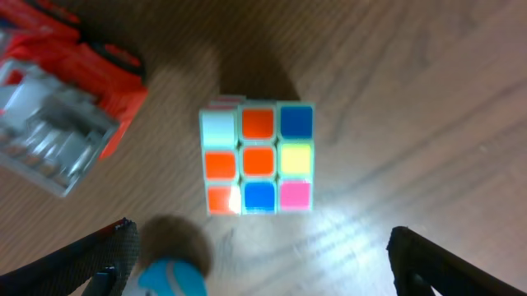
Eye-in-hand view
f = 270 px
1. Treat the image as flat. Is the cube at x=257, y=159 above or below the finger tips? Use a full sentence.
The cube at x=257, y=159 appears above the finger tips in the image.
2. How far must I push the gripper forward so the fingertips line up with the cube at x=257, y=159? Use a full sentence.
The along-axis distance from the fingertips to the cube at x=257, y=159 works out to 0.045 meters.
